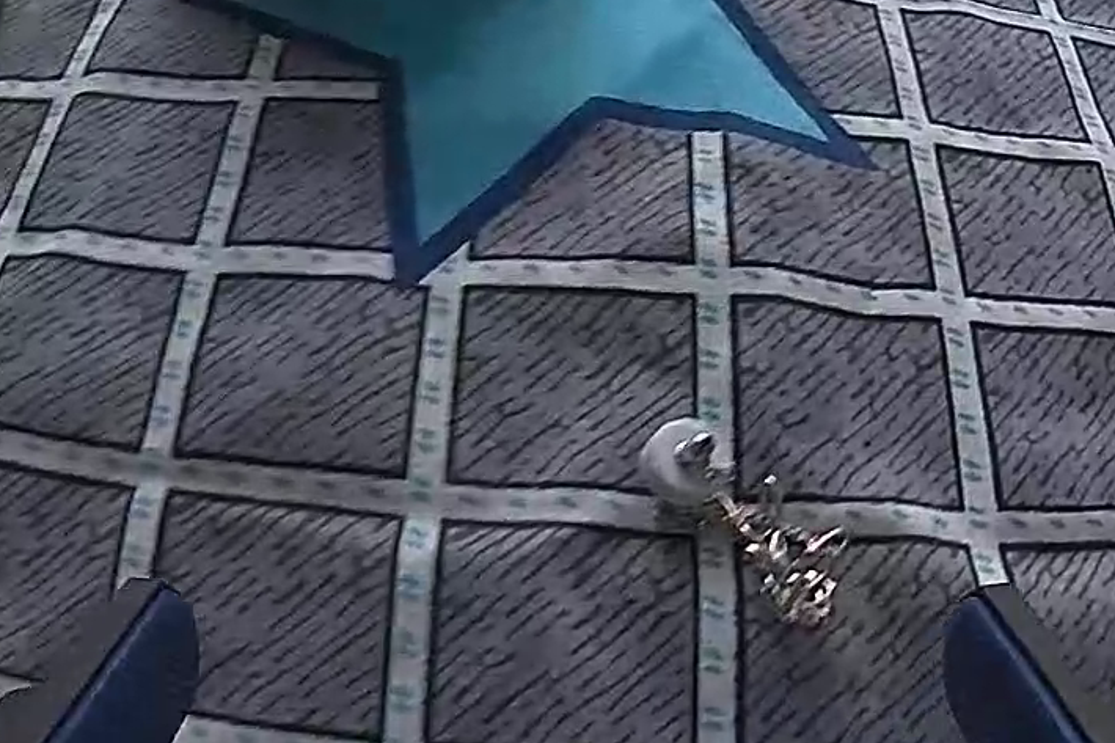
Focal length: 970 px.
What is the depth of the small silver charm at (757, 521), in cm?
14.0
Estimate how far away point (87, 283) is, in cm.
15.4
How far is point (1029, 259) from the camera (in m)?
0.163
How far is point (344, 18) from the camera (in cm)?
18.7
